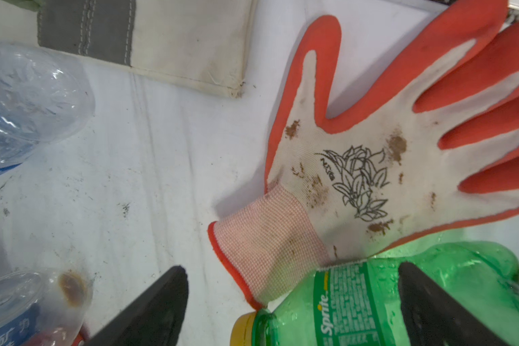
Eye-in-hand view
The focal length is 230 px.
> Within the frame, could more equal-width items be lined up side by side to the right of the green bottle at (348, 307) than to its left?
No.
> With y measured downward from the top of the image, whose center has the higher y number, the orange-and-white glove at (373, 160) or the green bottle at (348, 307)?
The green bottle.
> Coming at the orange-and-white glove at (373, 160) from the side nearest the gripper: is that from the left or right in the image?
Left.
